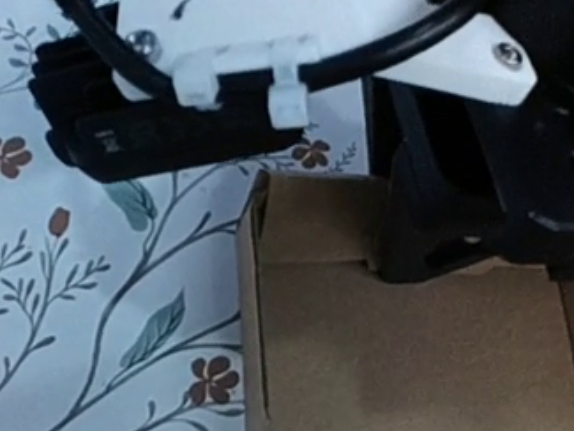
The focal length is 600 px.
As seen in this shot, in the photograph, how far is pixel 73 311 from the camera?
0.541 ft

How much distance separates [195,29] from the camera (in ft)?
0.323

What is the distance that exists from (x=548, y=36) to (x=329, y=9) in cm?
4.1

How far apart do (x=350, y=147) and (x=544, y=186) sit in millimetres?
127

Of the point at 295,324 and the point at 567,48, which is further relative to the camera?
the point at 295,324

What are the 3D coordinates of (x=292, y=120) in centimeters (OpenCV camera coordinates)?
(0.1, -1.4, 9.2)

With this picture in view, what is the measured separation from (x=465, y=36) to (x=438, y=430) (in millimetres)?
130

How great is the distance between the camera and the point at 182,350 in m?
0.170

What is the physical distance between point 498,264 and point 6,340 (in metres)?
0.170

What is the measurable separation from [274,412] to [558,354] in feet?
0.369

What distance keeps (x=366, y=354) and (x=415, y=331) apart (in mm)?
20

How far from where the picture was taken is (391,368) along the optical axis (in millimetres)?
186

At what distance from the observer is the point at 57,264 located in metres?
0.169

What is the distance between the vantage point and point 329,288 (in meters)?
0.191

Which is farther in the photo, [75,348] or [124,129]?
[75,348]

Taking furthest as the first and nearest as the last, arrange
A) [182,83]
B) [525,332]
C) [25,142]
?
1. [525,332]
2. [25,142]
3. [182,83]

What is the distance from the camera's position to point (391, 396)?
0.182m

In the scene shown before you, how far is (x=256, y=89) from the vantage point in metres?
0.094

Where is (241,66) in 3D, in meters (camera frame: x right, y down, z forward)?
(-0.007, -0.023, 0.092)

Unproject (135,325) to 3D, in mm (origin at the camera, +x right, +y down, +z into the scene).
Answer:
(-44, 32, 169)

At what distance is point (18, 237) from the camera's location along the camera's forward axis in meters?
0.168

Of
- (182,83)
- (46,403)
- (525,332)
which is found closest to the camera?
(182,83)

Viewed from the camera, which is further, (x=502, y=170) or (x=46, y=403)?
(x=46, y=403)
